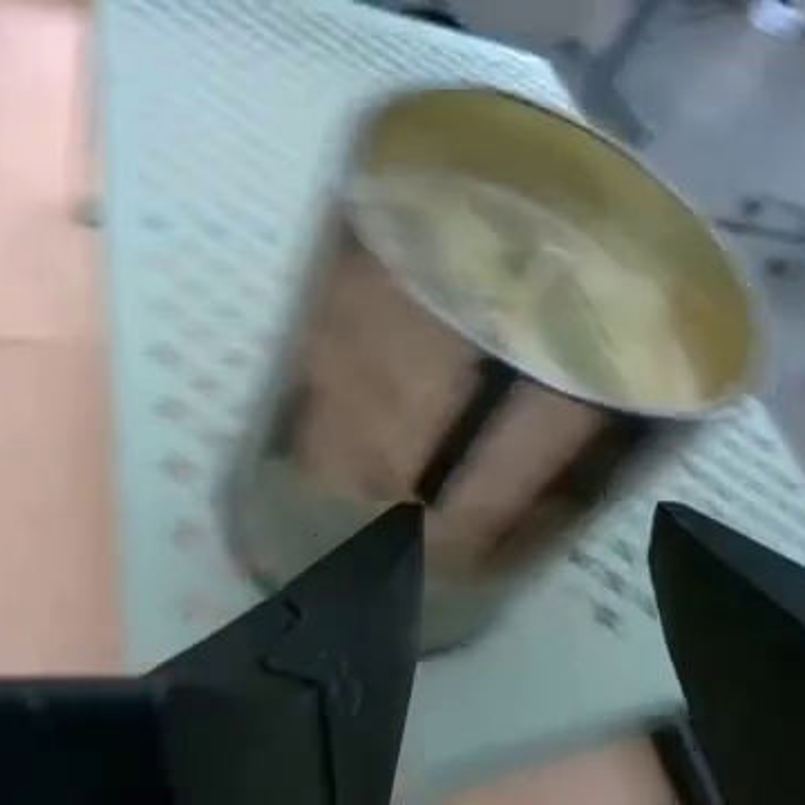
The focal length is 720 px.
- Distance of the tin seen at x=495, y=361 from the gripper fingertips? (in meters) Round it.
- approx. 0.03 meters
